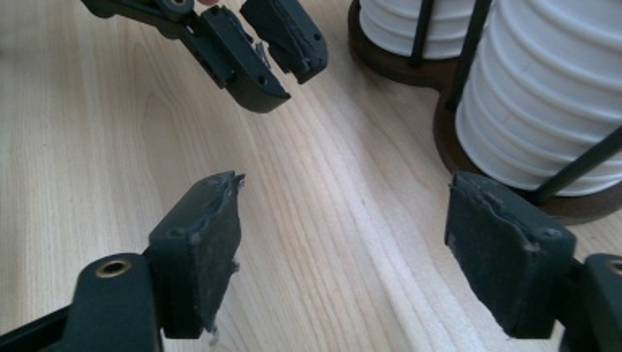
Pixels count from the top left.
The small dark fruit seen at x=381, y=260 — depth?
The camera can't see the small dark fruit from here.
